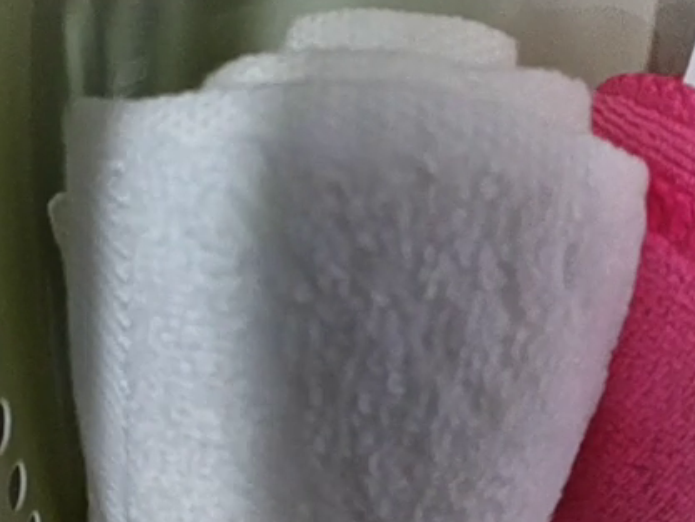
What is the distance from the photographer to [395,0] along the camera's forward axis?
9.0cm

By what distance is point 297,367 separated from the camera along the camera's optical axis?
0.055 meters

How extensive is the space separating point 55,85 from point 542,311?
8.1cm

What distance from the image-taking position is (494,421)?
5.8 cm

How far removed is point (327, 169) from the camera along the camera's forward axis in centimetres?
5.0

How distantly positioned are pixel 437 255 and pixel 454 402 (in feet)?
0.052

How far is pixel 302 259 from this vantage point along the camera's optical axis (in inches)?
2.08

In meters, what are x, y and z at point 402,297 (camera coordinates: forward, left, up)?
(0.054, -0.005, -0.004)

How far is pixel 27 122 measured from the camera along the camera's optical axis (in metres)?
0.079

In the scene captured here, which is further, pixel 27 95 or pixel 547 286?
pixel 27 95

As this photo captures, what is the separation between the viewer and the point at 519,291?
2.20 inches

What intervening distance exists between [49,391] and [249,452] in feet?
0.200

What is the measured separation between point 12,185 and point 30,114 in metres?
0.012

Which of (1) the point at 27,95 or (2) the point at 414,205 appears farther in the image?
(1) the point at 27,95

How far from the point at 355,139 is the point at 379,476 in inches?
1.36

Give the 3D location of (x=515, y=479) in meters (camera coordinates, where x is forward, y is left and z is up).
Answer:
(0.060, -0.020, -0.025)

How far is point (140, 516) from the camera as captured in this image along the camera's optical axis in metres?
0.059

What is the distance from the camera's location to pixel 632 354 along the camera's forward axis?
0.068 m

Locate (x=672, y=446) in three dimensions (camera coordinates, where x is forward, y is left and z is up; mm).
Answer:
(65, -45, -24)

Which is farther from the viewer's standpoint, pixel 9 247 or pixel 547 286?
pixel 9 247

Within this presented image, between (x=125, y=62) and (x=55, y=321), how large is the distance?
0.159 feet
